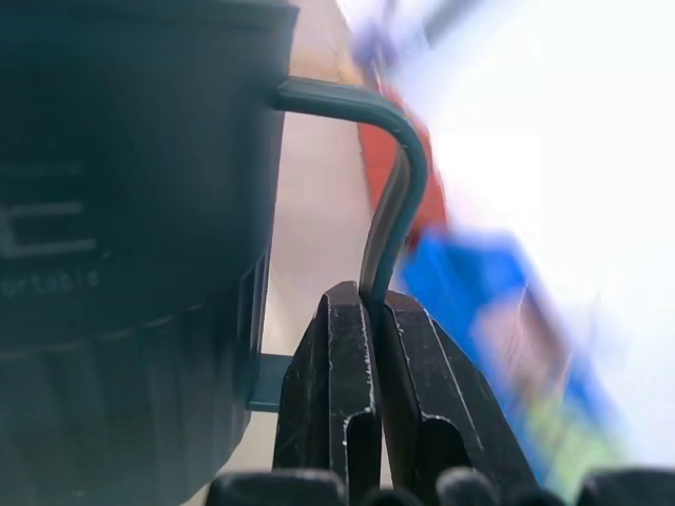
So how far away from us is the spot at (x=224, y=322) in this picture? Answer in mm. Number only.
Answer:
81
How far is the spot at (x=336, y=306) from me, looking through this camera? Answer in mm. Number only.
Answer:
76
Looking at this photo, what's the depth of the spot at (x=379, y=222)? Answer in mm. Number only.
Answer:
77
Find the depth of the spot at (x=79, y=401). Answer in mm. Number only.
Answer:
71
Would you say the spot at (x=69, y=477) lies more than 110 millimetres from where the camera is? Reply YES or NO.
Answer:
NO
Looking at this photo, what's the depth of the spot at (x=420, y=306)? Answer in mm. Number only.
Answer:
78
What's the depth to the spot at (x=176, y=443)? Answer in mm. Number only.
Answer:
90
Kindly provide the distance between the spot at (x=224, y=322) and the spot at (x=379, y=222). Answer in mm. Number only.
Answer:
36
